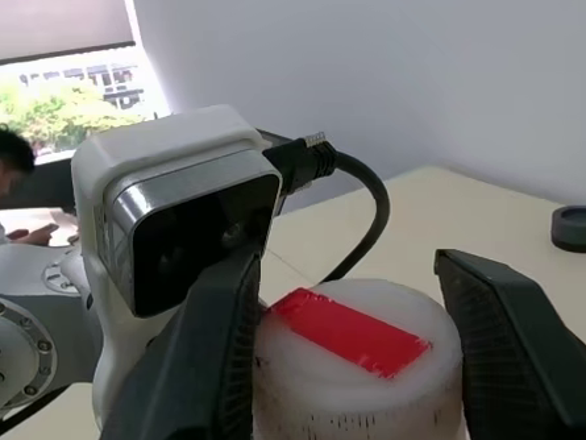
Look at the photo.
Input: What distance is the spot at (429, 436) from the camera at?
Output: 81 mm
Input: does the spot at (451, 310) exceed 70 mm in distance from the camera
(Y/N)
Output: Y
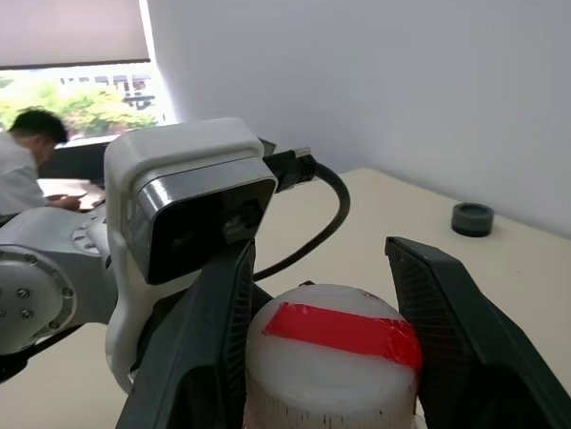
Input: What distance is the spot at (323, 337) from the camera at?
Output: 75 mm
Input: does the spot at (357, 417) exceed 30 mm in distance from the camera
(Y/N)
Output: Y
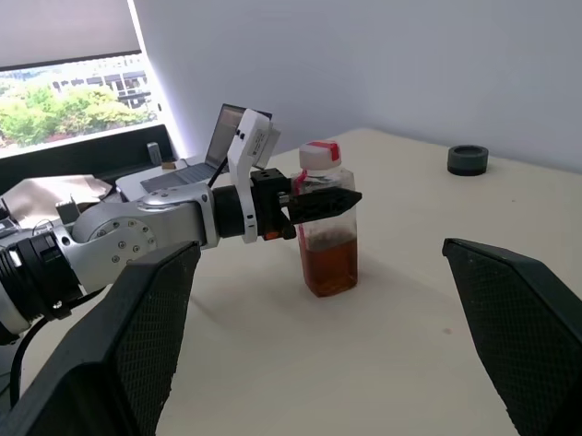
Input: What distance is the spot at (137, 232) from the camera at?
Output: 280 mm
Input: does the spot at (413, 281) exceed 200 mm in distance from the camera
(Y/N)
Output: Y
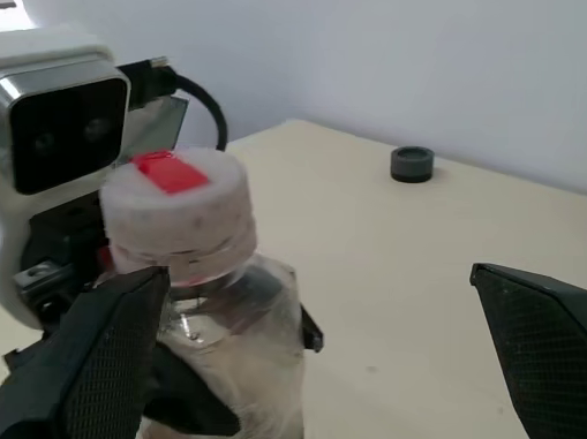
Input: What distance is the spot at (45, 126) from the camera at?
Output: 135 mm
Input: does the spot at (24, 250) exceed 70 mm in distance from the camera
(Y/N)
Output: Y
